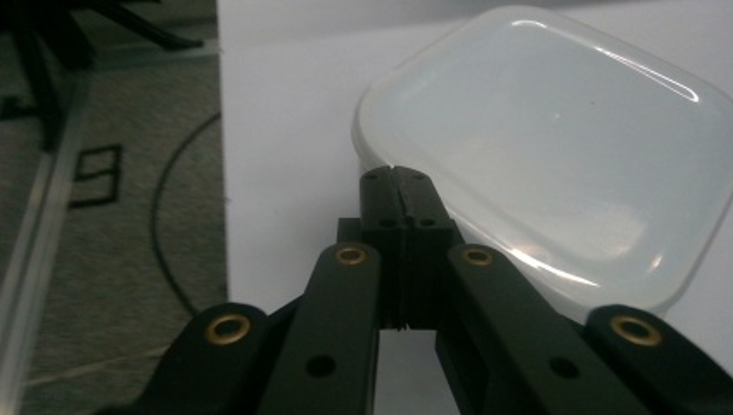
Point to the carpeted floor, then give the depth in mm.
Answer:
[104, 215], 1029 mm

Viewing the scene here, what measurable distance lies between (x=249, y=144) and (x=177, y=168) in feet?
3.405

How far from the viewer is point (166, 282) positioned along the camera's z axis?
92.8 centimetres

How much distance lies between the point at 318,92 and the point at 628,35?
23.3cm

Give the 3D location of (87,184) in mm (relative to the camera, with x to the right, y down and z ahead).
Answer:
(-812, -69, 1081)

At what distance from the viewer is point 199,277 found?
934mm

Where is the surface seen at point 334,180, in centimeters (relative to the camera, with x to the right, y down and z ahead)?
(-1.6, -1.4, 19.2)

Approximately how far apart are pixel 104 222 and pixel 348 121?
1.074m

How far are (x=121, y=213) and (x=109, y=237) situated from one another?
2.91 inches

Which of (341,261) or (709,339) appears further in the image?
(709,339)

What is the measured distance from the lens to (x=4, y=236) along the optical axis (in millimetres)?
991

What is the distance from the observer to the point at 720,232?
0.598 ft

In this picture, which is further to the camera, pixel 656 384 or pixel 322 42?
pixel 322 42

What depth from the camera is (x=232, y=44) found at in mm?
253

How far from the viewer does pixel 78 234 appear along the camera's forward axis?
100.0 centimetres

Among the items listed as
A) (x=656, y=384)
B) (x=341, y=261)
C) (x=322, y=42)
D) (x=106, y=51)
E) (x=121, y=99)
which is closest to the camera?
(x=656, y=384)

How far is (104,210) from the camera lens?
1.038 meters

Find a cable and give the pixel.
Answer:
(152, 225)

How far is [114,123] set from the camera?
1.200 meters
